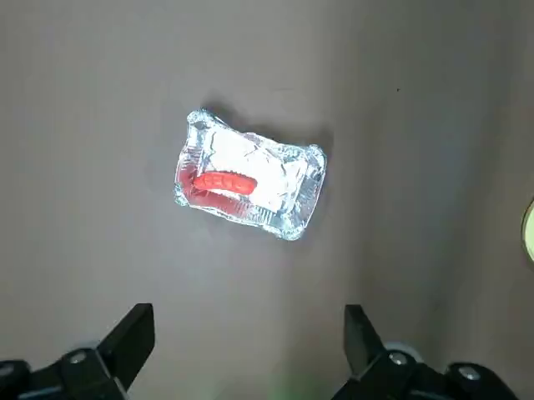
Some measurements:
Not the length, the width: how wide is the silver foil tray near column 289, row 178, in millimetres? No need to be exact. About 142 mm
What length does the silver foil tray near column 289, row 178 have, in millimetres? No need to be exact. About 229 mm
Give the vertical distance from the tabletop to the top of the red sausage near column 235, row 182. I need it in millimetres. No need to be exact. About 20 mm
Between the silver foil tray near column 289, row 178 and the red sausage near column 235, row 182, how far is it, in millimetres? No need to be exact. About 88 mm
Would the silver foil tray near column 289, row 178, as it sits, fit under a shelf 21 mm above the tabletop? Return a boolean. False
